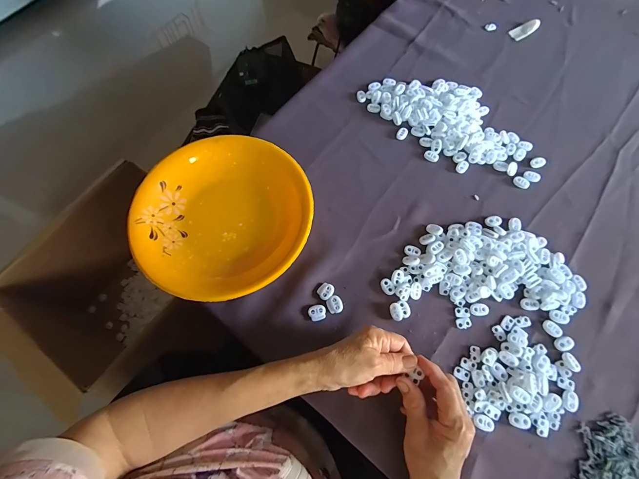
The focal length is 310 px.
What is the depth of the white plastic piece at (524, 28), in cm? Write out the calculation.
Edge pixels: (510, 37), (540, 21)
Actual span ≈ 6.6 cm
Span in the image = √((540 - 510)² + (37 - 21)²) = 34 px
Depth = focal length · actual span / span in the image = 310 · 6.6 / 34 = 60.2 cm
